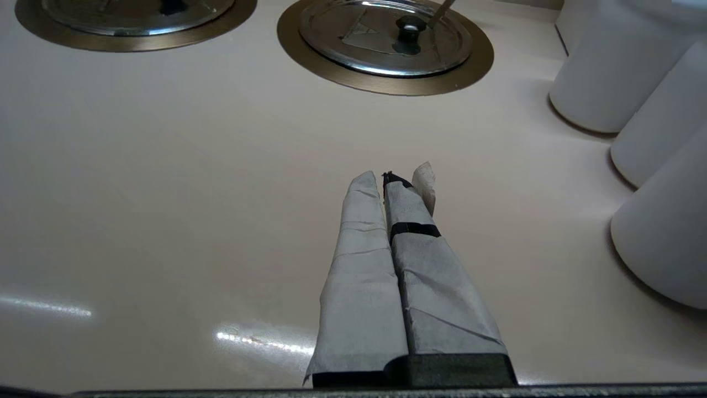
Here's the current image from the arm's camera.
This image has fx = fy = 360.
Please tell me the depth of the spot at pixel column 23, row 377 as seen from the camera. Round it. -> The camera sees the spot at pixel column 23, row 377 at a depth of 20 cm.
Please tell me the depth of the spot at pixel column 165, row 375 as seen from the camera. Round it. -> The camera sees the spot at pixel column 165, row 375 at a depth of 20 cm.
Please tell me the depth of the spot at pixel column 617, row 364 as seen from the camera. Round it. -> The camera sees the spot at pixel column 617, row 364 at a depth of 24 cm.
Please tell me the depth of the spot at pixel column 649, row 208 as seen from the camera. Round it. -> The camera sees the spot at pixel column 649, row 208 at a depth of 27 cm.
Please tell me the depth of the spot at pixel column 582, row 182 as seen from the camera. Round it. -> The camera sees the spot at pixel column 582, row 182 at a depth of 34 cm.
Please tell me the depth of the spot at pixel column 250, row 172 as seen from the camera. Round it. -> The camera sees the spot at pixel column 250, row 172 at a depth of 31 cm.
